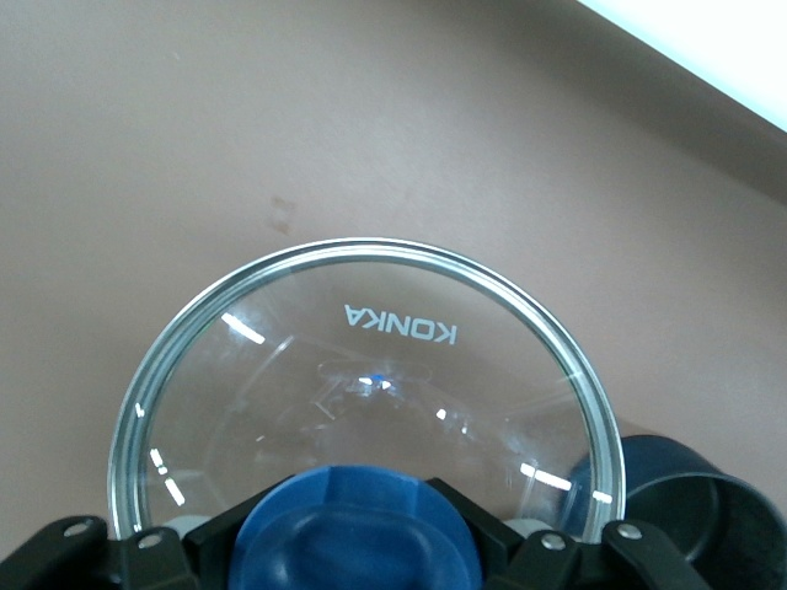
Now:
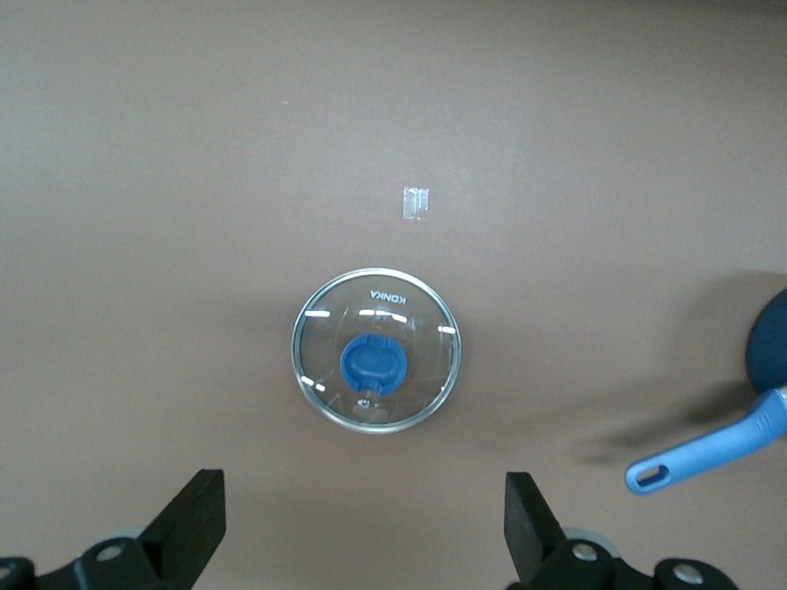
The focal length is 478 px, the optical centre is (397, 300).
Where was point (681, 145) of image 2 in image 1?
[571, 256]
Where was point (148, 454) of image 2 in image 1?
out of view
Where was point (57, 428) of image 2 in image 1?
out of view
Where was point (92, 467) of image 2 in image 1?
out of view
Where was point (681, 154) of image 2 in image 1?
[568, 265]
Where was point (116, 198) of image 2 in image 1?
out of view
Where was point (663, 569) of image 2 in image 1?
on the gripper
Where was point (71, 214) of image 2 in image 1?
out of view
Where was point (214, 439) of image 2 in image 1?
out of view
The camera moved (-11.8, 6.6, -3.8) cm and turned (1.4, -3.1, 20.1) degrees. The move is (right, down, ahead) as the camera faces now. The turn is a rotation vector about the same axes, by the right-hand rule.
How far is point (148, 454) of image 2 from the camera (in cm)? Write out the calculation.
Same point in image 1: out of view, so can't triangulate
Depth by eye: about 50.8 cm
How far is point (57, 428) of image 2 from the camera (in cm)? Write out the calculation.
Same point in image 1: out of view, so can't triangulate
Depth by eye: about 50.6 cm
